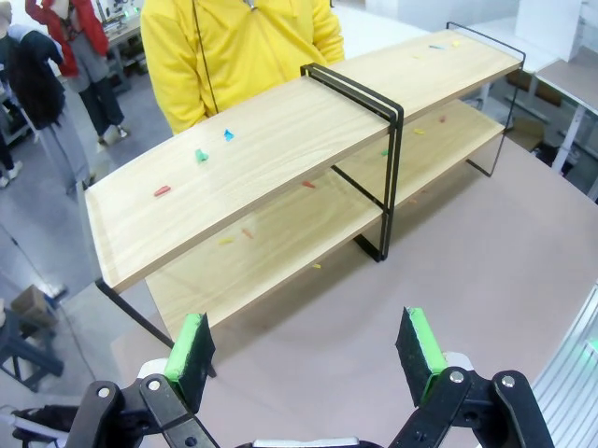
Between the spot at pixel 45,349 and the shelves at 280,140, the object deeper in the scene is the spot at pixel 45,349.
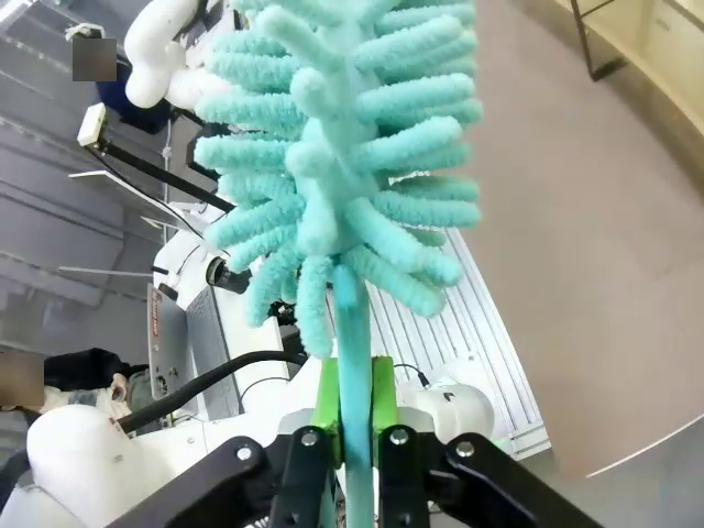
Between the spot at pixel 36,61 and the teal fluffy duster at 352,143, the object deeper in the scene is the spot at pixel 36,61.
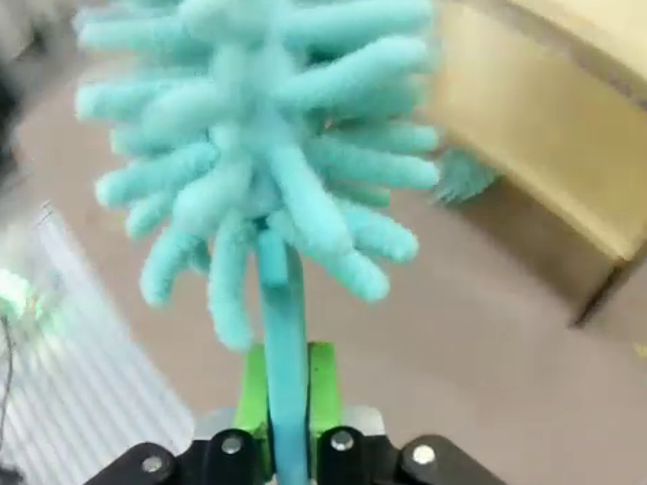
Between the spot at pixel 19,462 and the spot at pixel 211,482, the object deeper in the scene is the spot at pixel 19,462.
